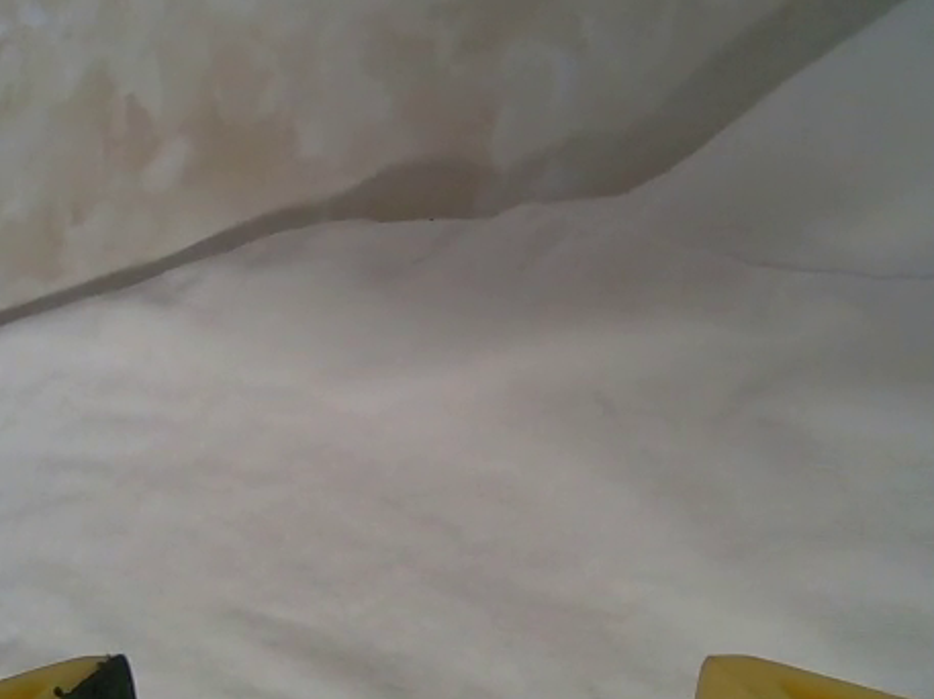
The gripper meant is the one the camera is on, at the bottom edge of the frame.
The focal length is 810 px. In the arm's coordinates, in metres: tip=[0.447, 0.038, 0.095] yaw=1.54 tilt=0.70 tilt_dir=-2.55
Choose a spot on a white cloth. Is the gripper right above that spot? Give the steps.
White cloth: pixel (415, 505)
Spot straight below the gripper: (586, 597)
Error right in the picture: about -0.039 m
Error up in the picture: about 0.018 m
Picture right, in the arm's axes = (cos(yaw), sin(yaw)) = (cos(1.54), sin(1.54)) = (0.031, 1.000)
Picture up, in the arm's axes = (-sin(yaw), cos(yaw)) = (-1.000, 0.031)
Move = error right * picture right + error up * picture up = -0.039 * (0.031, 1.000) + 0.018 * (-1.000, 0.031) = (-0.019, -0.038) m
Goal = tip + move = (0.447, 0.038) + (-0.019, -0.038) = (0.428, 0.000) m
Distance to move = sqrt((-0.019)^2 + (-0.038)^2) = 0.042 m
Lined up (within 0.02 m)? 0.042 >= 0.02, so no
